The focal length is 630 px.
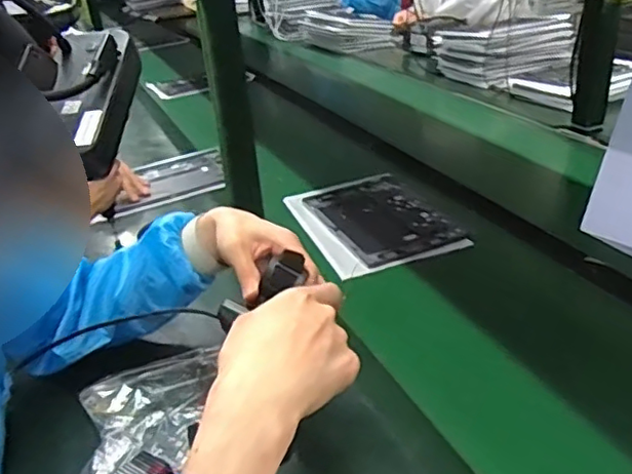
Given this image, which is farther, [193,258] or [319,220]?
[319,220]

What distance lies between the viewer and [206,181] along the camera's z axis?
1.15 m

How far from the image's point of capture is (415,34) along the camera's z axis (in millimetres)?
1815

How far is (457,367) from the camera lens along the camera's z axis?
27.05 inches

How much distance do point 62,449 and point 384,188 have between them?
648 mm

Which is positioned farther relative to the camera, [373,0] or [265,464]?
[373,0]

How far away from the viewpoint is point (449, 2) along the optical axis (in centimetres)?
212.1

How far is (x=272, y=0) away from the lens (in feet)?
7.73

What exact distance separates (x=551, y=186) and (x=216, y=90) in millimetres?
783

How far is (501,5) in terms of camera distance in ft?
6.73

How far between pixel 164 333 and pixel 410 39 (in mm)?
1349

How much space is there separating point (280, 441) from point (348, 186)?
76.4 cm

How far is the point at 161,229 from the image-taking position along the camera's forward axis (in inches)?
25.81

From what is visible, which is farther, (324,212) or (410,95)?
(410,95)

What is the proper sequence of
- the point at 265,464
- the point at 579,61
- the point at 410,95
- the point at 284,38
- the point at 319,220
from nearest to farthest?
the point at 265,464
the point at 319,220
the point at 579,61
the point at 410,95
the point at 284,38

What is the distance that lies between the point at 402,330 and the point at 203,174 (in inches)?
22.80

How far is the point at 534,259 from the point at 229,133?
46.0 centimetres

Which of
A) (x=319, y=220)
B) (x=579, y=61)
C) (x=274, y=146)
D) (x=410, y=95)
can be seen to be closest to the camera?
(x=319, y=220)

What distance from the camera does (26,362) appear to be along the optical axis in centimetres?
69.0

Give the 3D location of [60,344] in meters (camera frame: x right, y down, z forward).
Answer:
(-0.272, 0.114, 0.671)

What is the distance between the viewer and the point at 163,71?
2.30 meters

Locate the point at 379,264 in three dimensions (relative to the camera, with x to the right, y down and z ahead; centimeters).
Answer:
(8.5, 3.7, 85.5)

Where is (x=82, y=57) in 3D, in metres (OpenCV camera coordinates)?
(-0.142, -0.109, 0.384)
